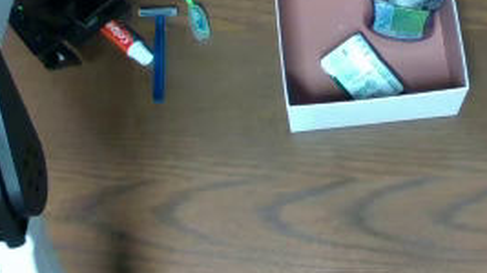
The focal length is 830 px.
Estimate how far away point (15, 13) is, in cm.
84.6
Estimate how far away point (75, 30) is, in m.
0.833
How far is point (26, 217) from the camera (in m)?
0.532
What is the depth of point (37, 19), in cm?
80.6
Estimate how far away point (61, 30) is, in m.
0.830
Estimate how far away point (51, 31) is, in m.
0.832
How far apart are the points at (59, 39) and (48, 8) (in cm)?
4.8
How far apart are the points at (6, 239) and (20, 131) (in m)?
0.070
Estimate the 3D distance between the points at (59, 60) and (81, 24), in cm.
5.0
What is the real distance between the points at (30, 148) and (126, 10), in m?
0.329
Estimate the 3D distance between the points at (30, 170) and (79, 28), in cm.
31.4
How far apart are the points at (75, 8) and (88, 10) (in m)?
0.019
